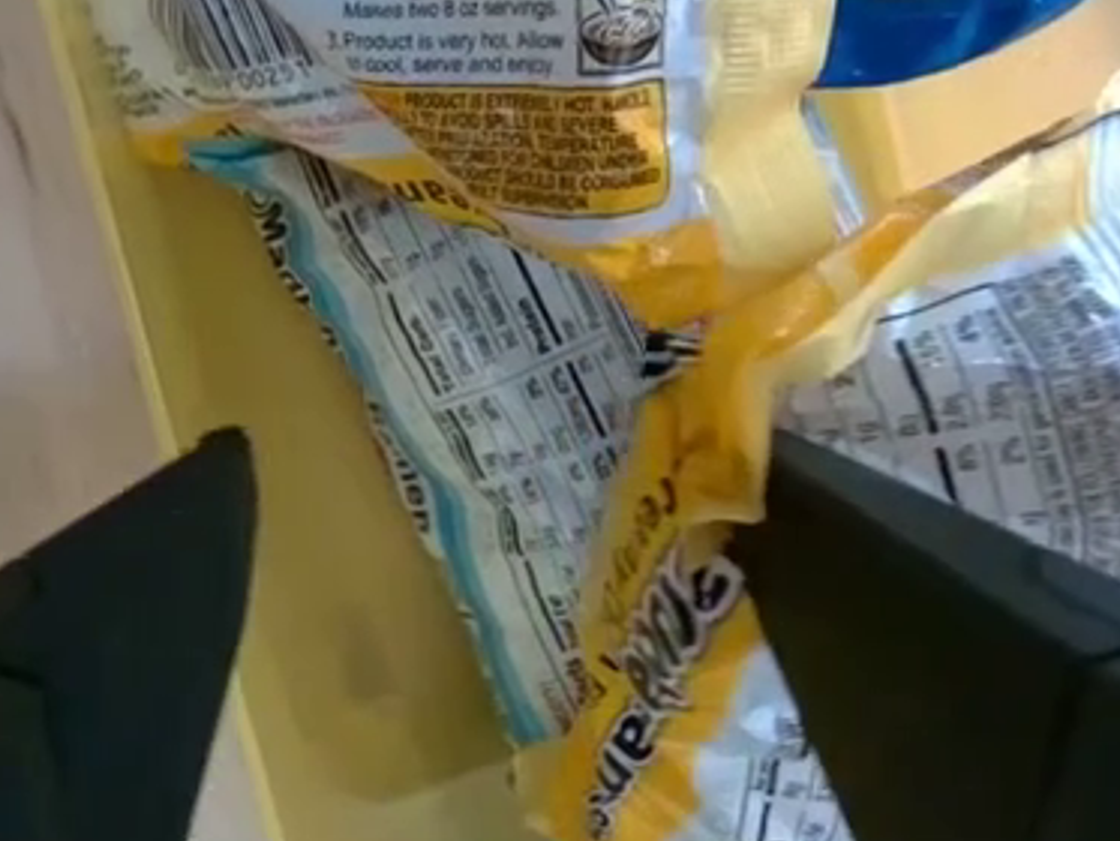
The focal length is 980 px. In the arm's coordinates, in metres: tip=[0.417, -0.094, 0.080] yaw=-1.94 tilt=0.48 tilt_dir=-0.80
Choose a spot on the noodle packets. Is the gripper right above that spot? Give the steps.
Noodle packets: pixel (460, 82)
Going straight down, the gripper lands at: (421, 450)
Error right in the image ≈ -0.008 m, ignoring height (the point only appears right of the landing spot because of the viewpoint)
Error up in the image ≈ 0.043 m
Image right, in the arm's axes = (cos(yaw), sin(yaw)) = (cos(-1.94), sin(-1.94)) = (-0.361, -0.933)
Image up, in the arm's axes = (-sin(yaw), cos(yaw)) = (0.933, -0.361)
Move = error right · image right + error up · image up = -0.008 · (-0.361, -0.933) + 0.043 · (0.933, -0.361) = (0.043, -0.008) m
Target = tip + move = (0.417, -0.094) + (0.043, -0.008) = (0.460, -0.102) m
Length of the move = √(0.043² + (-0.008)²) = 0.044 m
Lined up (within 0.02 m)? 0.044 ≥ 0.02, so no
